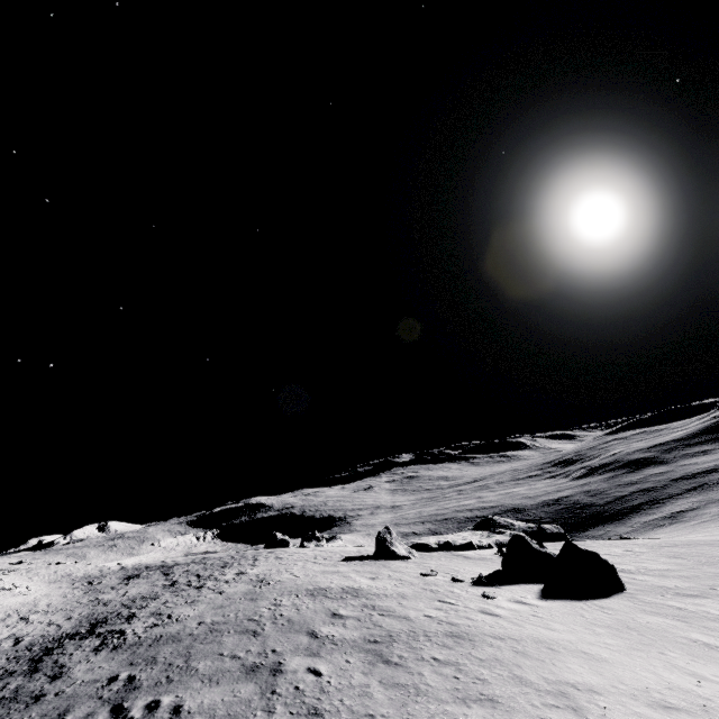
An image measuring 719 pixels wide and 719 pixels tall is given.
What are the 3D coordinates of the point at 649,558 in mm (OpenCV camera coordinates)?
(23692, 16268, 29328)

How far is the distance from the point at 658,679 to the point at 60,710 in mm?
17434

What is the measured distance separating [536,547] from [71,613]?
32598mm

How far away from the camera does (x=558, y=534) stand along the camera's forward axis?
153 feet

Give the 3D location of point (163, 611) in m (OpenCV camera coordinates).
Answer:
(-11.07, 14.24, 20.30)

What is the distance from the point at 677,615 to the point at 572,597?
4.11 metres

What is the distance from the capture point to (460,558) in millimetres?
30797

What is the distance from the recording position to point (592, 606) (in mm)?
16594

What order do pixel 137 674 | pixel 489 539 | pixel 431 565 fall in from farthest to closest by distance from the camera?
1. pixel 489 539
2. pixel 431 565
3. pixel 137 674

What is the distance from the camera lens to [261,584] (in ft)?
72.7

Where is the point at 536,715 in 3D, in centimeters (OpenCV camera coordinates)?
(383, 769, 777)

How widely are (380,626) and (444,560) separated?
1863 centimetres

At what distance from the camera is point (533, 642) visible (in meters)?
11.8

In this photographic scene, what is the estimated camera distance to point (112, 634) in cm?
1819

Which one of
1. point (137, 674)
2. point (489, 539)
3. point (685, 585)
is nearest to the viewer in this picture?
point (137, 674)

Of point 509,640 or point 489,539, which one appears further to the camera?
point 489,539

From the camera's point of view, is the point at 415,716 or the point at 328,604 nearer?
the point at 415,716

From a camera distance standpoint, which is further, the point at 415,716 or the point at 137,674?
the point at 137,674

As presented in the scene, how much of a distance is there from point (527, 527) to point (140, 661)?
46.8 metres

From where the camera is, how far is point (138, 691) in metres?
11.3

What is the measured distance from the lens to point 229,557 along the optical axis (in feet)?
119

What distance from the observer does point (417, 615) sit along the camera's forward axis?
14.6 meters

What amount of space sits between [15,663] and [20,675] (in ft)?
9.72
